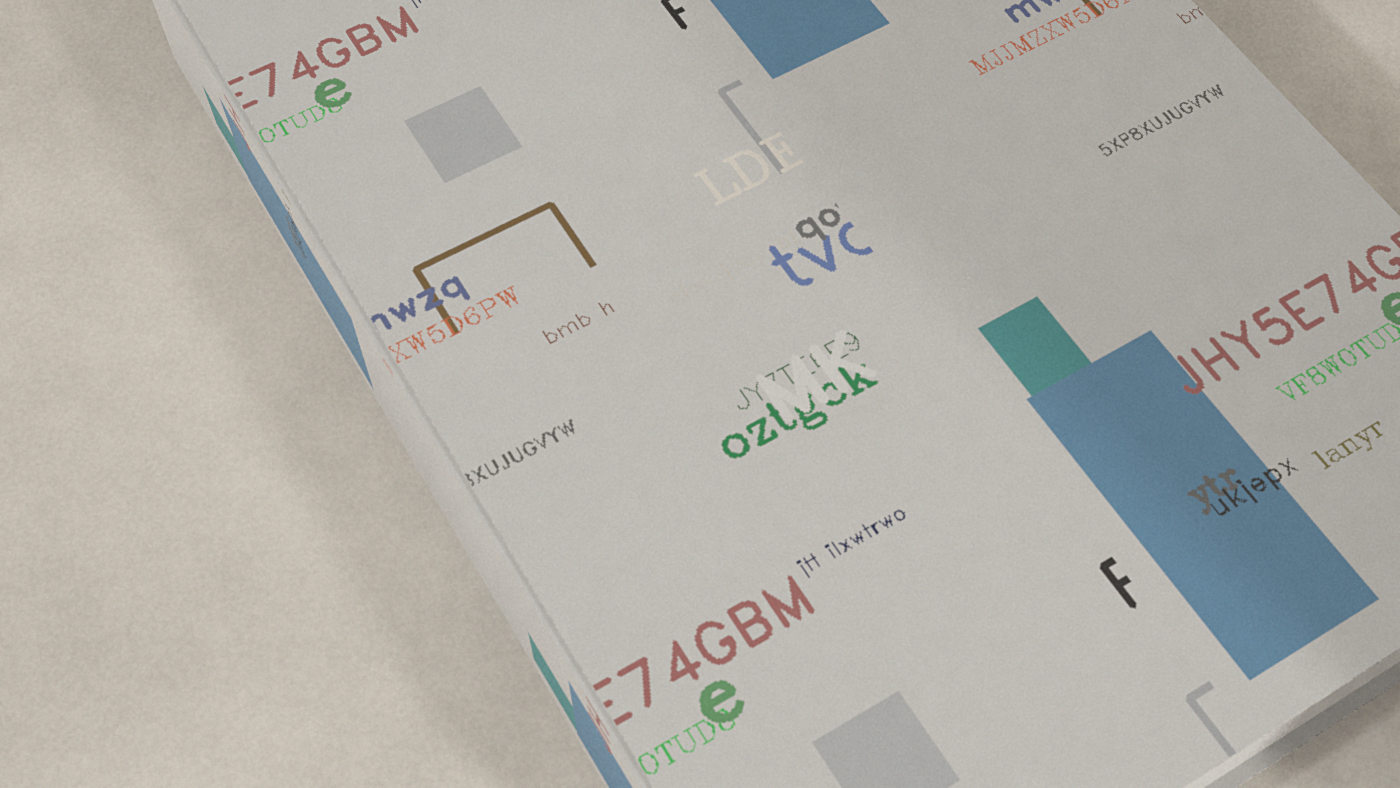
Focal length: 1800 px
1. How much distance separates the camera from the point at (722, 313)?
22.4 cm
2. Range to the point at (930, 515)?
21.0 cm
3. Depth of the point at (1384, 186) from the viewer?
27.0 cm
